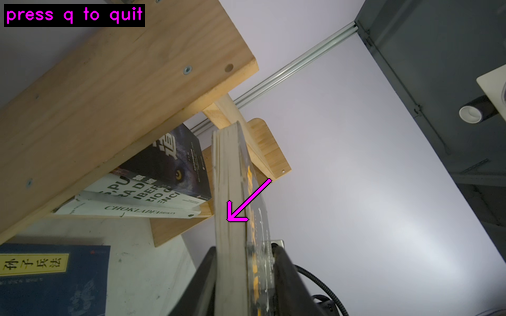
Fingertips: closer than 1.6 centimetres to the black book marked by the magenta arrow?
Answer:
nope
